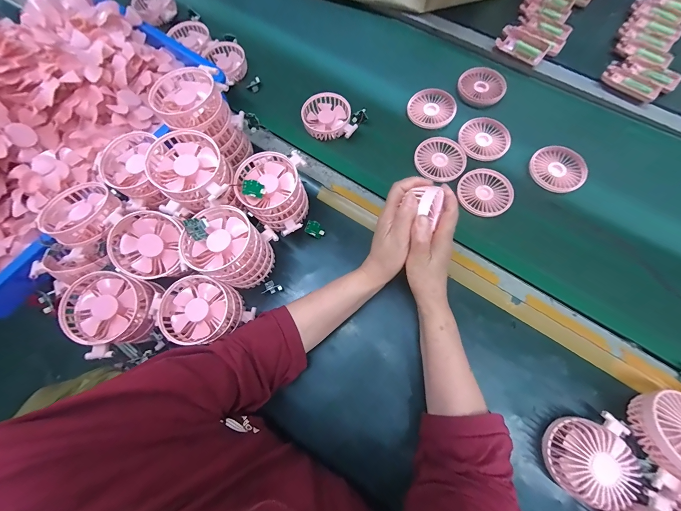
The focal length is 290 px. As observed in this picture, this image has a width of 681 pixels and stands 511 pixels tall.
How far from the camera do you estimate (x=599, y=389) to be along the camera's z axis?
0.387m

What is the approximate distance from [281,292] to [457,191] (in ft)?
1.129

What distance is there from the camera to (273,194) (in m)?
0.417

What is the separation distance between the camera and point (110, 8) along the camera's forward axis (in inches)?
20.48

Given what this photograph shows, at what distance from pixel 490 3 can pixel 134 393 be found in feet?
3.105

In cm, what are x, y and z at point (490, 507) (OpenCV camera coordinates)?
(14.3, 24.0, 27.4)

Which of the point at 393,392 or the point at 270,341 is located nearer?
the point at 270,341

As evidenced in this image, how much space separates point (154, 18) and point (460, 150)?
0.779 m

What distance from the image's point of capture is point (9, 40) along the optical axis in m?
0.423

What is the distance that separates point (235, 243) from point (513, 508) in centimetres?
41.5

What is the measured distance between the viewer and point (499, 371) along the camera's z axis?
0.406 metres

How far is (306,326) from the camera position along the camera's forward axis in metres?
0.374

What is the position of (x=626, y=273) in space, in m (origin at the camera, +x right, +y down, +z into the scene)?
(0.453, 0.028, 0.454)

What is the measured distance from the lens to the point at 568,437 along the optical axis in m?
0.349

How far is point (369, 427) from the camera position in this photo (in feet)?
1.281

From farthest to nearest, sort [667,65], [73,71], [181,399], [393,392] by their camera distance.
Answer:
[667,65], [73,71], [393,392], [181,399]

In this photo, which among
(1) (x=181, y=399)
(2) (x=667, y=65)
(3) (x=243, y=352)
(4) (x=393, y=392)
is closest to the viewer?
(1) (x=181, y=399)

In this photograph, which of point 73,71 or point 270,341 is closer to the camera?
point 270,341

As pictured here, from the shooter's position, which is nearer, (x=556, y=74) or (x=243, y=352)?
(x=243, y=352)

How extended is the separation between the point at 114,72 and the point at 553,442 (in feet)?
2.768

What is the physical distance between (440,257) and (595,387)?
0.286m

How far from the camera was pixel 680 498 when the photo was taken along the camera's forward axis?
1.072 feet

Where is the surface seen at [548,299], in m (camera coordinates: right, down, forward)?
(0.310, 0.066, 0.429)
